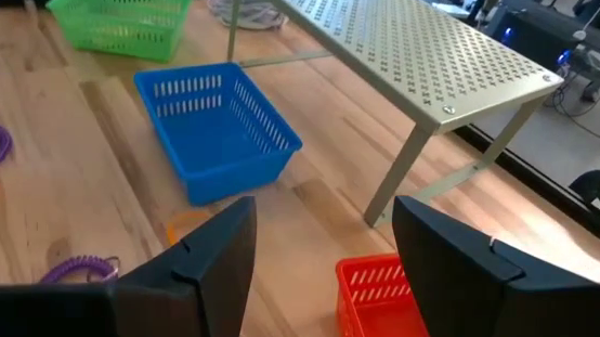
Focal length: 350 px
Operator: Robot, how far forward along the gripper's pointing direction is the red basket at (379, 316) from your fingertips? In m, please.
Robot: To be level with the red basket at (379, 316), the gripper must still advance 0.114 m.
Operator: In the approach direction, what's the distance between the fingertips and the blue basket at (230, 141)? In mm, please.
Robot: The remaining forward travel before the fingers are even with the blue basket at (230, 141) is 267 mm.
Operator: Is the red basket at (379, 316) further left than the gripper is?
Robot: No
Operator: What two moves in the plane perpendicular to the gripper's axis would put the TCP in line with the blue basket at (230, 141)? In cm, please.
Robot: Aligning the claw with the blue basket at (230, 141) in the gripper's own frame takes 8.7 cm to the left and 7.3 cm down.
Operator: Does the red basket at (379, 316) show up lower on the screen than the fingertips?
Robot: Yes.
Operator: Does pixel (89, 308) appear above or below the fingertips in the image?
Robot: Pixel (89, 308) appears below the fingertips in the image.
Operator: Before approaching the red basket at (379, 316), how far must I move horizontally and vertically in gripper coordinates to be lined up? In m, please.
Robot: To center the red basket at (379, 316) on the tool axis, the gripper moves 0.052 m to the right and 0.165 m down.
